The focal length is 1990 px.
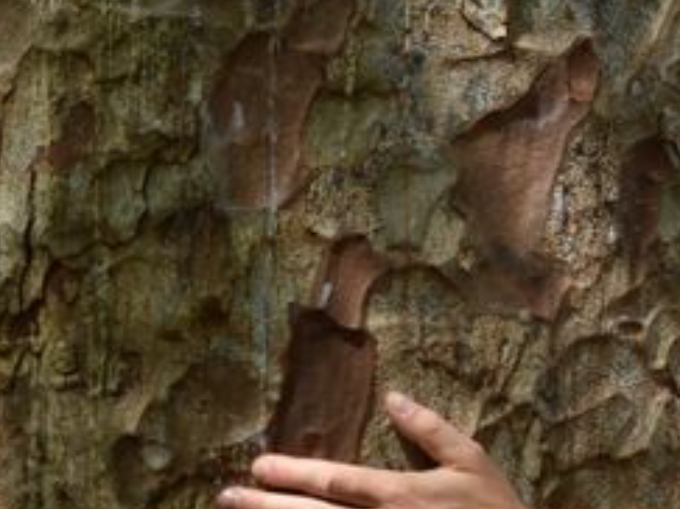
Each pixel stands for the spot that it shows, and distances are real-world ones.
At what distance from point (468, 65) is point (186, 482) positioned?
56 cm

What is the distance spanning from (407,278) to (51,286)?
0.39 metres

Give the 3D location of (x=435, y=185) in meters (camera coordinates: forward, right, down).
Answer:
(2.25, 0.11, -0.08)

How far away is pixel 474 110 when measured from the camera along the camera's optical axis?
2.26 m

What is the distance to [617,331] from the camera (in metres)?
2.31

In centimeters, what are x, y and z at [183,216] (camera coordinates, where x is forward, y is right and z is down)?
(222, -17, -4)

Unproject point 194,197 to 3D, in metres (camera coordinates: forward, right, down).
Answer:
(2.22, -0.16, -0.06)

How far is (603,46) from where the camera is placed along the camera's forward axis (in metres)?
2.31

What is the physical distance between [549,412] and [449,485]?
0.52 feet

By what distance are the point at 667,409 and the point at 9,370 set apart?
0.76m

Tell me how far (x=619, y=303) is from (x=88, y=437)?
0.62 m

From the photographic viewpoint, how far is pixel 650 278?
7.65ft

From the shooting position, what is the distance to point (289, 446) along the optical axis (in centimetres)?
223

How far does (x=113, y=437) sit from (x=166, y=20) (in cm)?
46

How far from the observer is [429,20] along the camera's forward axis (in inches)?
88.5

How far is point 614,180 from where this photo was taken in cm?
231

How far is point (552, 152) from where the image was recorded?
2.29m

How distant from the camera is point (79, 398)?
2246 mm
